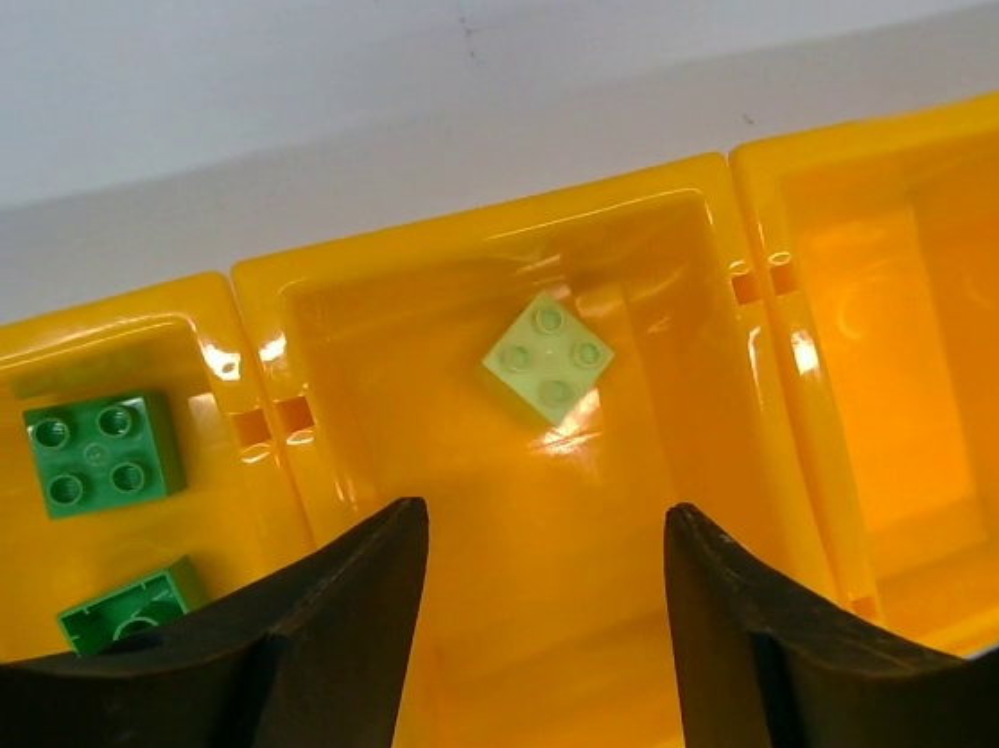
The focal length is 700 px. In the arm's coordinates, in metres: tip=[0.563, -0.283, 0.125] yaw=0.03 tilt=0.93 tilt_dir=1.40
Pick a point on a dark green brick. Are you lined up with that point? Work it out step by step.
Dark green brick: pixel (104, 452)
Where the gripper would land if lowered straight down: (484, 491)
Error right in the picture ≈ -0.108 m
Error up in the picture ≈ 0.012 m
Picture right, in the arm's axes = (cos(yaw), sin(yaw)) = (cos(0.03), sin(0.03)) = (1.000, 0.030)
Picture up, in the arm's axes = (-sin(yaw), cos(yaw)) = (-0.030, 1.000)
Move = error right × picture right + error up × picture up = -0.108 × (1.000, 0.030) + 0.012 × (-0.030, 1.000) = (-0.108, 0.009) m
Goal = tip + move = (0.563, -0.283) + (-0.108, 0.009) = (0.455, -0.274) m
Distance to move = √((-0.108)² + 0.009²) = 0.108 m
Lined up (within 0.02 m)? 0.108 ≥ 0.02, so no
